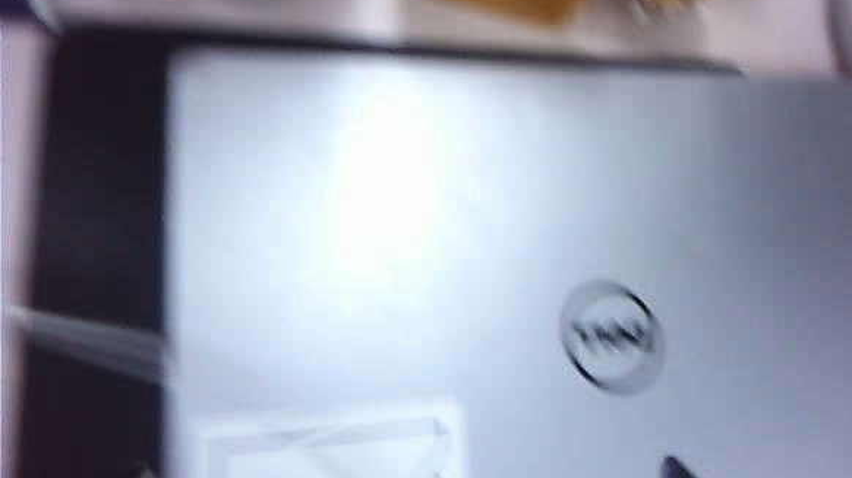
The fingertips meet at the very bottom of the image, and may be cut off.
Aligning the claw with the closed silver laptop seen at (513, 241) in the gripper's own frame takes 0.020 m right and 0.068 m down.
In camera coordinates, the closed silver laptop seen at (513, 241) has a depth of 0.265 m.
